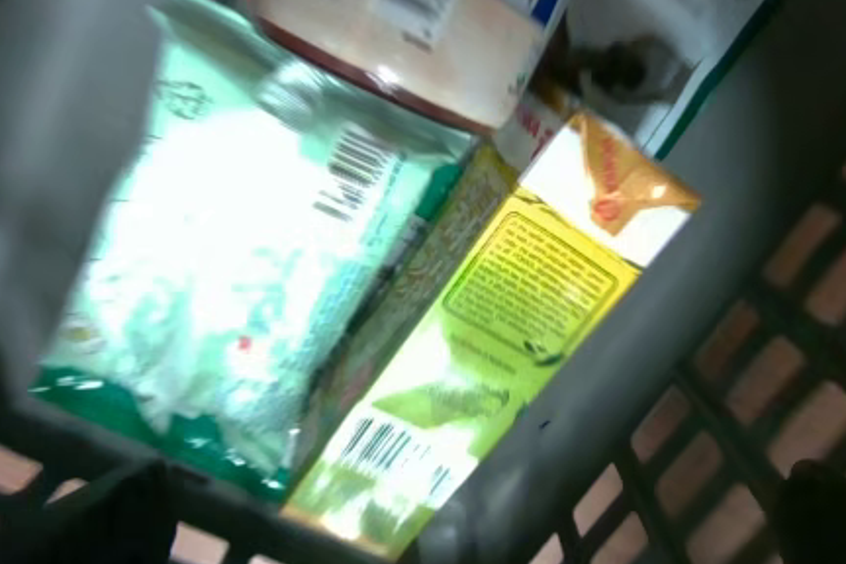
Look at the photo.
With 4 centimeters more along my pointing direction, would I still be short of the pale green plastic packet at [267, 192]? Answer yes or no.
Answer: Yes
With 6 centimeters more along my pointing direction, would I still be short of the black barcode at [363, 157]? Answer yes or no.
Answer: Yes
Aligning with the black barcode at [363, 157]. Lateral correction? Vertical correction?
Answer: Left 2.8 centimeters and up 2.4 centimeters
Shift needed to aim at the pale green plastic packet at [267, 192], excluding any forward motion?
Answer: Left 5.4 centimeters and up 1.6 centimeters
